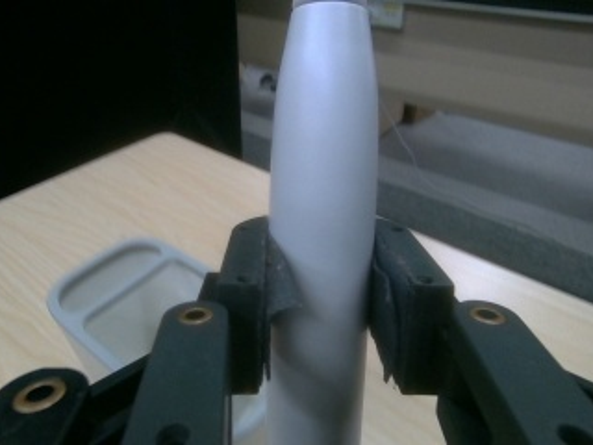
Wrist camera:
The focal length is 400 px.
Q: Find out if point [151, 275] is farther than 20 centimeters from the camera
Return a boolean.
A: True
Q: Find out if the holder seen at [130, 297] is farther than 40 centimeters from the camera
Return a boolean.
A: False
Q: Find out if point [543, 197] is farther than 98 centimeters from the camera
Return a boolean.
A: True
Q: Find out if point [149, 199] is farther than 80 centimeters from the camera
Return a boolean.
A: False
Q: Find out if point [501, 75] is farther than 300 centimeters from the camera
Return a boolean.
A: False
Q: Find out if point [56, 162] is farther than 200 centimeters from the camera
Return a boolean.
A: False
